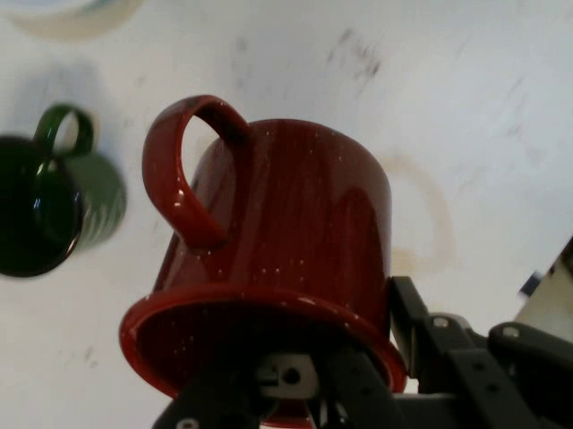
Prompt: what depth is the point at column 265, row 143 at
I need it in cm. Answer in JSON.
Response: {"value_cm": 17.4}

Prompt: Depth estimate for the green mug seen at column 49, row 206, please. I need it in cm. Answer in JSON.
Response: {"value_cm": 40.7}

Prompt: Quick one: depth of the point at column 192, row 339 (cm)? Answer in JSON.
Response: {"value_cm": 18.5}

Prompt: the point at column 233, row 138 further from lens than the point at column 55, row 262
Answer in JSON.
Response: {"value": false}

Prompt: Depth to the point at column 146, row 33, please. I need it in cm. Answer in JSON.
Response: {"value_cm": 38.3}

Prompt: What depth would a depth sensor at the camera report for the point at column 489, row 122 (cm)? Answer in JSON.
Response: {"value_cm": 35.7}

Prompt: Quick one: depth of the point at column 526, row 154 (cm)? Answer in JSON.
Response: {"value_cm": 35.7}

